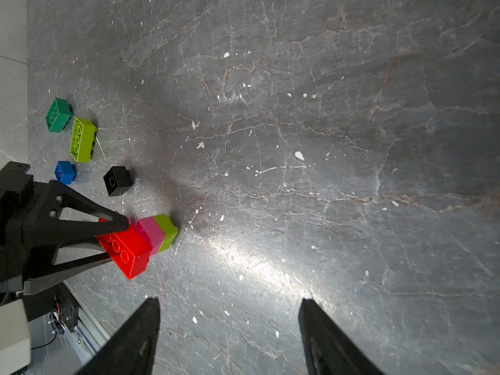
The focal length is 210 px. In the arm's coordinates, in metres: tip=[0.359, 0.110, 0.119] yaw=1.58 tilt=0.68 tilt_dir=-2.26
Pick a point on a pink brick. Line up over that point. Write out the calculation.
Pink brick: at (148, 229)
Where the gripper would land: (299, 243)
Offset right in the image ≈ -0.159 m
Offset up in the image ≈ -0.002 m
Image right, in the arm's axes = (cos(yaw), sin(yaw)) = (cos(1.58), sin(1.58)) = (-0.009, 1.000)
Image up, in the arm's axes = (-sin(yaw), cos(yaw)) = (-1.000, -0.009)
Move = offset right × image right + offset up × image up = -0.159 × (-0.009, 1.000) + (-0.002) × (-1.000, -0.009) = (0.003, -0.159) m
Goal = tip + move = (0.359, 0.110) + (0.003, -0.159) = (0.362, -0.049) m
Distance to move = √(0.003² + (-0.159)²) = 0.159 m
Lined up before the move (within 0.02 m)? 0.159 ≥ 0.02, so no
